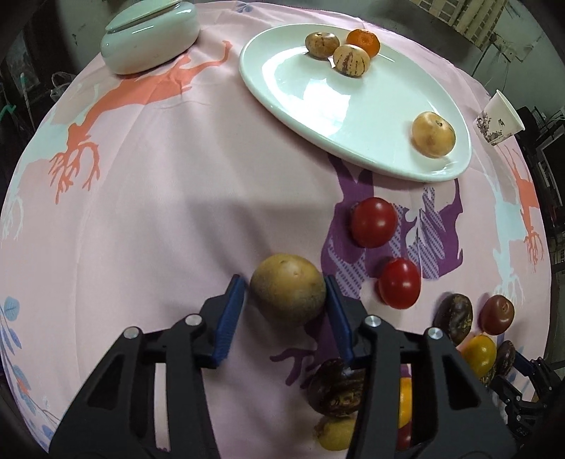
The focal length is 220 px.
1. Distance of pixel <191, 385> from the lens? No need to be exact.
approx. 5 centimeters
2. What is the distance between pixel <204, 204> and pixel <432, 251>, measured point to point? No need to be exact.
approx. 17 centimeters
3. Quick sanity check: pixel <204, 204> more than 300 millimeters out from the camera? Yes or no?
no
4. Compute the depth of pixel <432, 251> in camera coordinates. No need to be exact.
approx. 14 centimeters
